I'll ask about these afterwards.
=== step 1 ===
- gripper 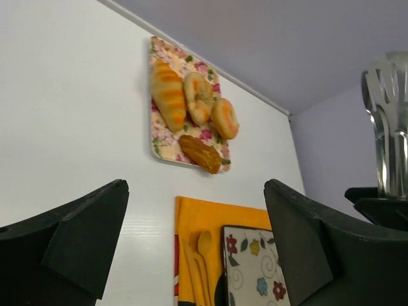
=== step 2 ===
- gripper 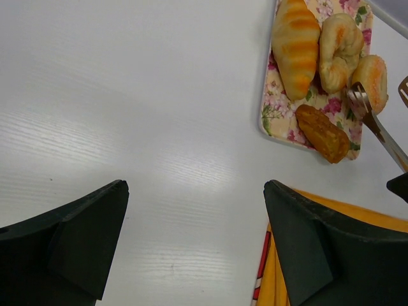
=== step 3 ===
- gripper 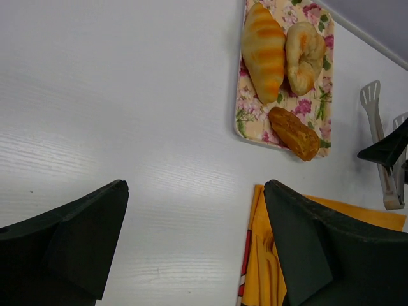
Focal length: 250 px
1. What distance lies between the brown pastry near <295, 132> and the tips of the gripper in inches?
11.3
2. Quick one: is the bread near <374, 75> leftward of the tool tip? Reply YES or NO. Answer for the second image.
NO
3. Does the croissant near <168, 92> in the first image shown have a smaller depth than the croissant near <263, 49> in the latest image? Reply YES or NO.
NO
